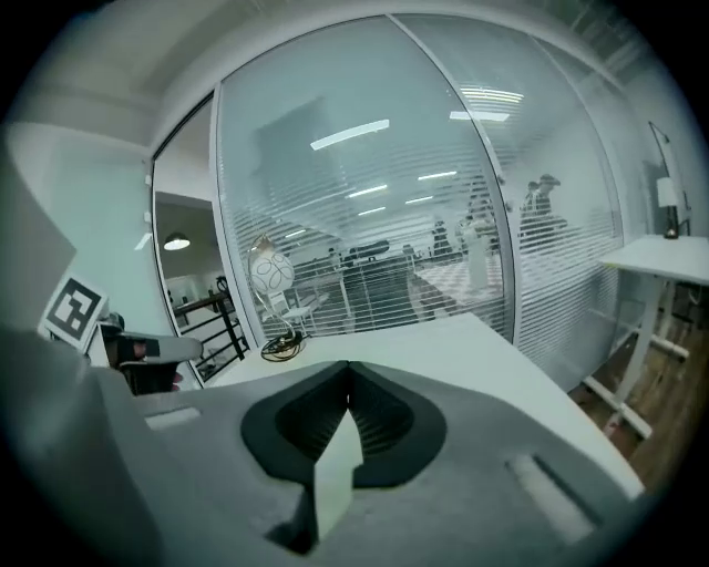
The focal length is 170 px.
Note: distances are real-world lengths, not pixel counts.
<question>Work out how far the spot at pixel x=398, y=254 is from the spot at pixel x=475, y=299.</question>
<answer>The estimated distance from the spot at pixel x=475, y=299 to the spot at pixel x=398, y=254 is 31.4 cm.</answer>
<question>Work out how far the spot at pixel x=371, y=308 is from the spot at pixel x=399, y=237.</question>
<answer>The estimated distance from the spot at pixel x=399, y=237 to the spot at pixel x=371, y=308 is 24.9 cm.</answer>
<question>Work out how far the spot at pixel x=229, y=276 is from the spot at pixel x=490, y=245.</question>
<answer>The estimated distance from the spot at pixel x=490, y=245 to the spot at pixel x=229, y=276 is 98.6 cm.</answer>
